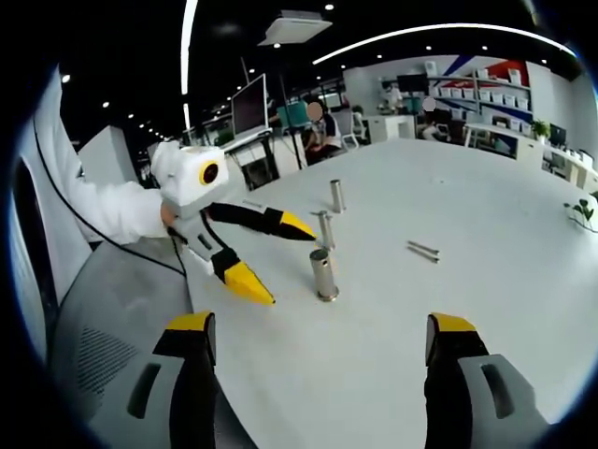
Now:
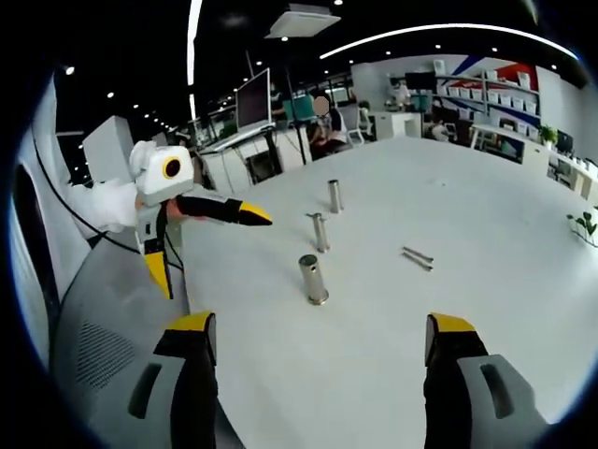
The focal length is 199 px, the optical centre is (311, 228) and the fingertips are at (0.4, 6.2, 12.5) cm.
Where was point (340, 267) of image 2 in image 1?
[348, 264]
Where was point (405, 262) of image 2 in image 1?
[410, 255]
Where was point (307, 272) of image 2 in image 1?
[318, 267]
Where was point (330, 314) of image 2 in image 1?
[338, 311]
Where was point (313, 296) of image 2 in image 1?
[323, 292]
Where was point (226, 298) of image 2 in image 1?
[232, 297]
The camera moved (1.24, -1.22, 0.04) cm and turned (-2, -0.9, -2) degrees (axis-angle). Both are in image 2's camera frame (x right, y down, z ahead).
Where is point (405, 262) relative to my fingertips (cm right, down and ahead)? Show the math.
Same point in image 1: (410, 255)
Lens distortion: small
With the camera's turn undone = (410, 255) rotated by (2, 0.9, 2) degrees = (413, 252)
Parallax in y = 252 - 262 = -10 px
Pixels from centre = 252 - 228 = 24 px
Depth = (focal length * move down - pixels from centre * move ahead) / parallax = (199 * (-1.22) - 24 * 0.04) / (-10) = (-242.78 - 0.96) / (-10) = -243.74 / (-10) = 24.4 cm
Right of the camera ~ 12.6 cm
Down from the camera ~ 4.6 cm
From the fingertips = (right, down, depth) - fingertips = (12.6, 4.6, 24.4) - (0.4, 6.2, 12.5) = (12.2, -1.6, 11.9) cm
Is that point where the fingertips would close? no
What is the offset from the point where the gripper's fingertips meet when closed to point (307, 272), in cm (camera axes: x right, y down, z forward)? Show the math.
Same point in image 1: (318, 267)
Lens distortion: small
With the camera's turn undone = (318, 267) rotated by (2, 0.9, 2) degrees = (320, 260)
Parallax in x = 320 - 307 = 13 px
Pixels from centre = 320 - 311 = 9 px
Depth = (focal length * move right - pixels from centre * move ahead) / parallax = (199 * 1.24 - 9 * 0.04) / 13 = (246.76 - 0.36) / 13 = 246.4 / 13 = 19.0 cm
Right of the camera = (x - centre x) * depth / focal length = (307 - 311) * 19.0 / 199 = -0.4 cm
Down from the camera = (y - centre y) * depth / focal length = (272 - 228) * 19.0 / 199 = 4.2 cm
From the fingertips = (right, down, depth) - fingertips = (-0.4, 4.2, 19.0) - (0.4, 6.2, 12.5) = (-0.8, -2.0, 6.5) cm
Is that point where the fingertips would close? no
